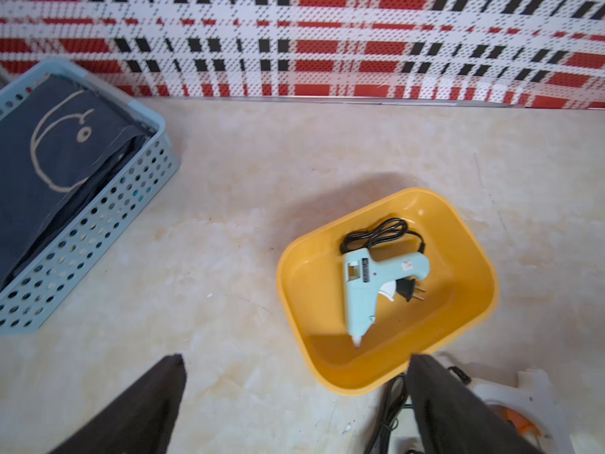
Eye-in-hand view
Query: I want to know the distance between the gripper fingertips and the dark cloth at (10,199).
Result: 37.8 centimeters.
